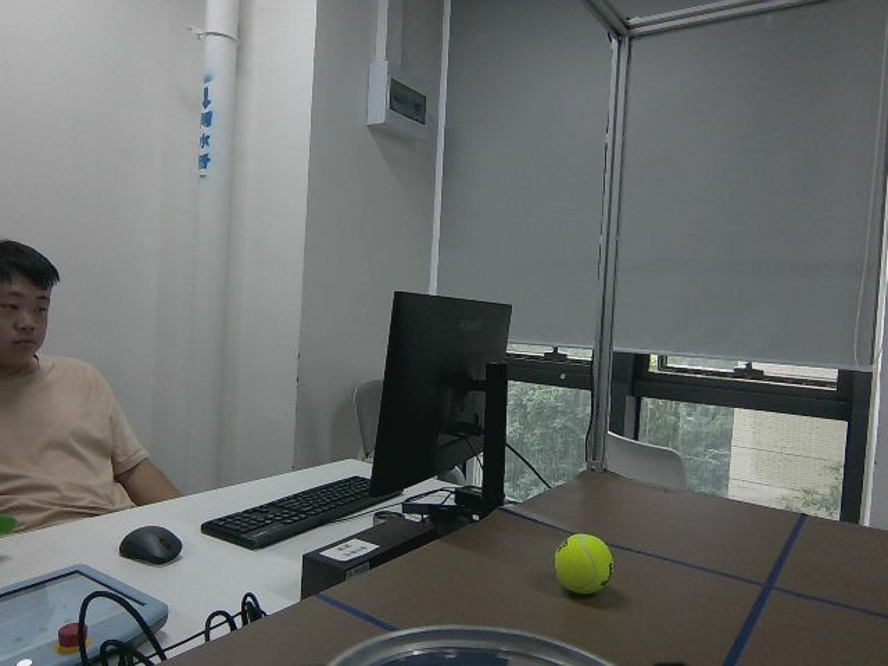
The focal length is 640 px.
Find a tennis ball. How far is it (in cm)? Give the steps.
Position in the image: (584, 561)
Endpoints: (555, 564), (612, 564)
Size in the image = 612 − 555 = 57 px
Real size ≈ 6.6 cm
Depth = focal length × real size / size in the image = 640 × 6.6 / 57 = 74.1 cm
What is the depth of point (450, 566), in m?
0.81
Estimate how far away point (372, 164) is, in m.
2.49
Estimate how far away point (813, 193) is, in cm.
215.2
